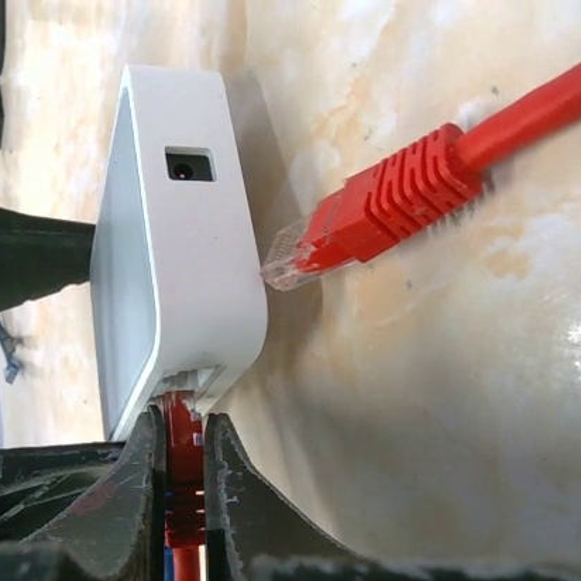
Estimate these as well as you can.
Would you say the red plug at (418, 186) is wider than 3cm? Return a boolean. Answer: false
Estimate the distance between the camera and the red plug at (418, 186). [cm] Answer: approximately 9.2cm
